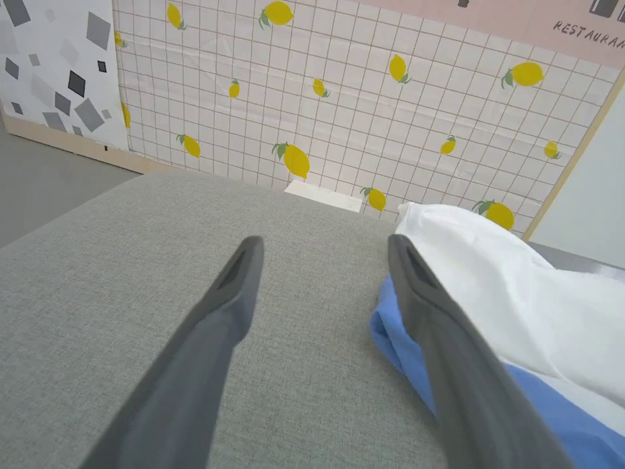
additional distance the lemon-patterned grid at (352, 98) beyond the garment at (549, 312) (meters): 0.558
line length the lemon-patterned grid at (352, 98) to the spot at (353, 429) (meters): 0.791
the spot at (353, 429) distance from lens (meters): 0.191
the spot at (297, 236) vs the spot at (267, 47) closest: spot at (297, 236)
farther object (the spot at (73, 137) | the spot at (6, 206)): spot at (73, 137)
